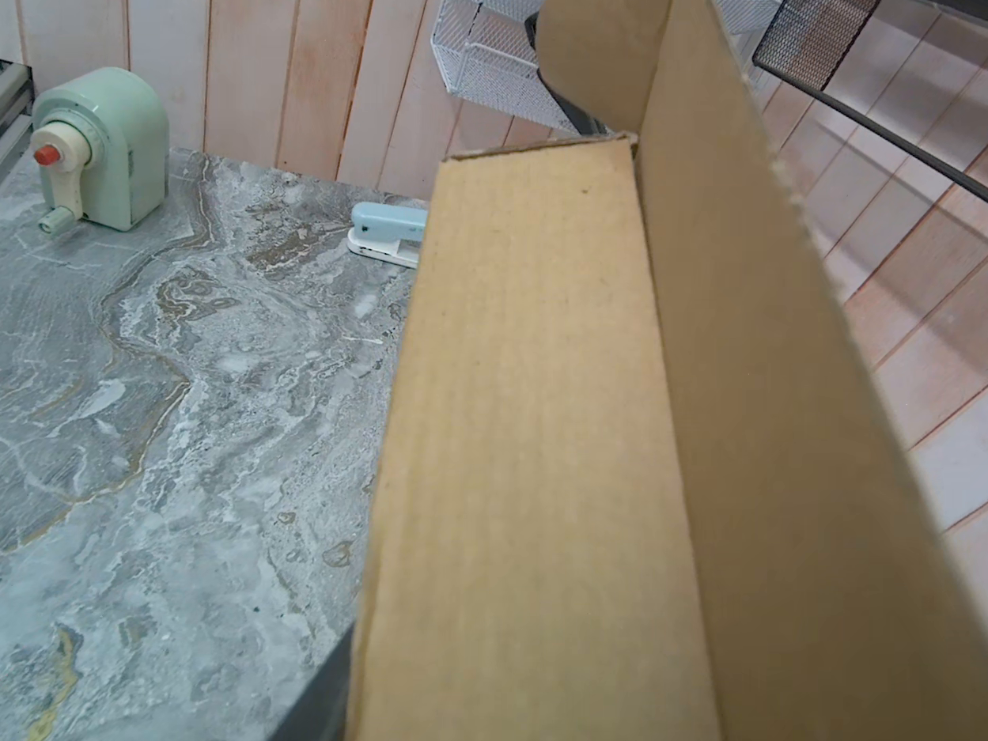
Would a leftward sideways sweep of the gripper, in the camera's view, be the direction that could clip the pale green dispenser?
yes

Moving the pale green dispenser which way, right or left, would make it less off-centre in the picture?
right

